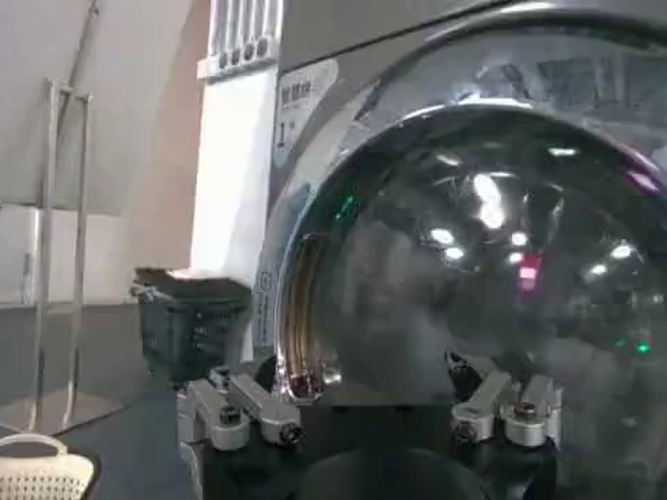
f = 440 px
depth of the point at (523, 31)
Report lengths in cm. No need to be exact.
34
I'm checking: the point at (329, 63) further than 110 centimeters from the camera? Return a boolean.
False
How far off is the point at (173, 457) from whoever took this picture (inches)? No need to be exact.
46
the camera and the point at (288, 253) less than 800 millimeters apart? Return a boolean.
True
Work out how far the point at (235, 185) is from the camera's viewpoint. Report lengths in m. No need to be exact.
1.81
